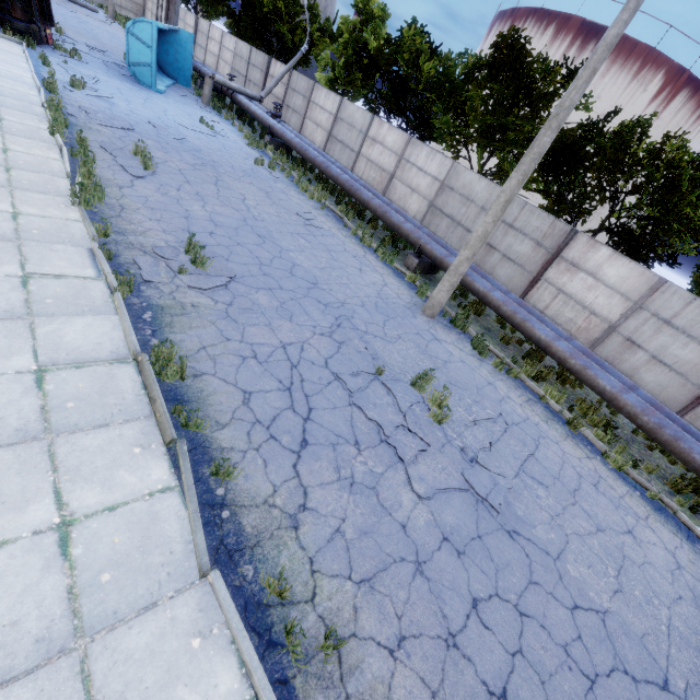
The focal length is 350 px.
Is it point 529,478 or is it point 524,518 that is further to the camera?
point 529,478

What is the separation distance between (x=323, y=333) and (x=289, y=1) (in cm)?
3156

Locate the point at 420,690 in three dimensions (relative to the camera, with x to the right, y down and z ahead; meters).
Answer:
(0.67, 3.26, 3.35)

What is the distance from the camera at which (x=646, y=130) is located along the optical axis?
13055 mm

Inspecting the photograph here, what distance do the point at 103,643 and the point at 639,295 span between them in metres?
14.0

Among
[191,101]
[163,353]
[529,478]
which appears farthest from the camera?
[191,101]

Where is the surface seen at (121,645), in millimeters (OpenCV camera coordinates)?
(-1794, 2328, 2754)

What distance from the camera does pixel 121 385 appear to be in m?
4.48

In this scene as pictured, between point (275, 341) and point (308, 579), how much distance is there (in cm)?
392

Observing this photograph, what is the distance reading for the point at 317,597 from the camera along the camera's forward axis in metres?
3.58

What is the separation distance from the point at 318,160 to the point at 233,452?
15.7 meters

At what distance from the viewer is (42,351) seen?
4355mm

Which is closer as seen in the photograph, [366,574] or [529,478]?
[366,574]

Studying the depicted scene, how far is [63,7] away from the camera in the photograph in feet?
89.1

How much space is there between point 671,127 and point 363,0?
242 feet

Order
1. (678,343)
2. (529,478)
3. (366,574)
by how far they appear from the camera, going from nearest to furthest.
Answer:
(366,574) < (529,478) < (678,343)

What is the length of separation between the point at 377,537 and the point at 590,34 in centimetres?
9116

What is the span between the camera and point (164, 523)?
11.5 ft

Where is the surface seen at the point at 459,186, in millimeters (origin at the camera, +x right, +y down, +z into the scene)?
(4539, -6752, 14453)

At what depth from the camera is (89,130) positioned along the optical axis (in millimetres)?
10469

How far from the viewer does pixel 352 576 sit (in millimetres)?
3881

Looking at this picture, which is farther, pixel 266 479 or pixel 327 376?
pixel 327 376

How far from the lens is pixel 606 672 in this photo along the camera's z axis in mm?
4277
